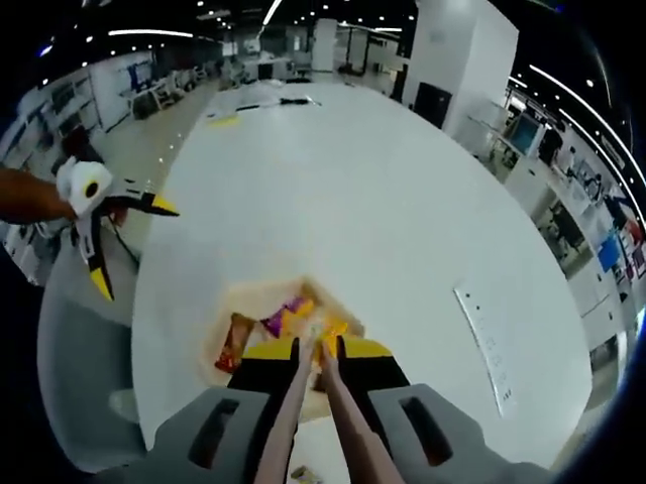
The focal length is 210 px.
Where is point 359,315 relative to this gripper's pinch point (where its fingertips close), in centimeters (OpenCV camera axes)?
(4.9, 5.2, 17.5)

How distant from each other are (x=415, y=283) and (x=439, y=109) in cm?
256.5

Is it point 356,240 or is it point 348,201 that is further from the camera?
point 348,201

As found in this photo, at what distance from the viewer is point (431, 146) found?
717mm

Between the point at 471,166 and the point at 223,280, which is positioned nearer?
the point at 223,280

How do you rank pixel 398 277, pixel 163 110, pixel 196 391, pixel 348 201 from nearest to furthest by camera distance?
pixel 196 391 → pixel 398 277 → pixel 348 201 → pixel 163 110

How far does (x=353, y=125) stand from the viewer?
742mm

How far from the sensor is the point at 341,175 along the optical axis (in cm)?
51.0

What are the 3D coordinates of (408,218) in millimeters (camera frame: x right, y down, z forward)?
(194, -55, 439)

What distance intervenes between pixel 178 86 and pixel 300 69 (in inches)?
135.76

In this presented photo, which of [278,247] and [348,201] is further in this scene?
[348,201]

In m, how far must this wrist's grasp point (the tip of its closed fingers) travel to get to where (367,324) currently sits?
0.189

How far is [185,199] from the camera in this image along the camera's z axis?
430 millimetres

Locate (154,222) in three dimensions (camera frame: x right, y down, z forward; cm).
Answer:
(-37.6, -4.8, 38.1)

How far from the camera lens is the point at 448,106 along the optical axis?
71.86 inches

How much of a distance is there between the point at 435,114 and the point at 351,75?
4377 mm

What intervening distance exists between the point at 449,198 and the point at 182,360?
2.277 feet

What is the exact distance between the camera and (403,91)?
2435 mm

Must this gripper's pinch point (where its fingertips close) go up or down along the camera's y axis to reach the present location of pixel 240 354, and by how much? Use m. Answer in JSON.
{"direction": "down", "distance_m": 0.091}

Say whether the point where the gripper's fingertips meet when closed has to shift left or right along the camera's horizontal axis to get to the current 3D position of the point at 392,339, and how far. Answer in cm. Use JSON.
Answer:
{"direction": "right", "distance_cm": 9.6}

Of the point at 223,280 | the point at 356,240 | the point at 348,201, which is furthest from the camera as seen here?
the point at 348,201

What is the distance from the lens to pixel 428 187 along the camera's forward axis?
524 millimetres

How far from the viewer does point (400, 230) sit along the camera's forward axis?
0.414 meters

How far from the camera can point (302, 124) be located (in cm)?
70.8

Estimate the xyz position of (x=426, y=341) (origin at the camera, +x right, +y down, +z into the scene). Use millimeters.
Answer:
(166, 153, 278)

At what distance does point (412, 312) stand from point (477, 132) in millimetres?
2729

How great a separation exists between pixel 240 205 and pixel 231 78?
5.487 m
